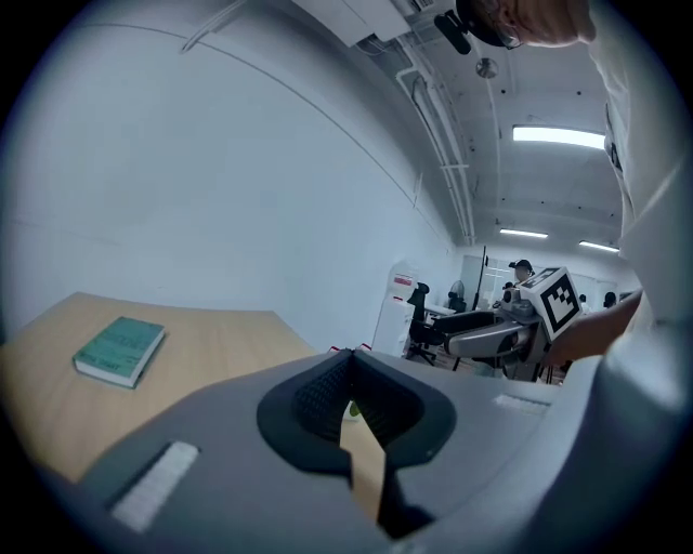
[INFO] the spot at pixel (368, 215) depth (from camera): 1346 millimetres
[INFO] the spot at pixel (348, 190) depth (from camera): 1132 millimetres
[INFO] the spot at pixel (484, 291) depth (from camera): 3569 millimetres
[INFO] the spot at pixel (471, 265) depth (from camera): 3994 millimetres
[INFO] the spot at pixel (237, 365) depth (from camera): 359 millimetres
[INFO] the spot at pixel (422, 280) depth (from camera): 2609 millimetres
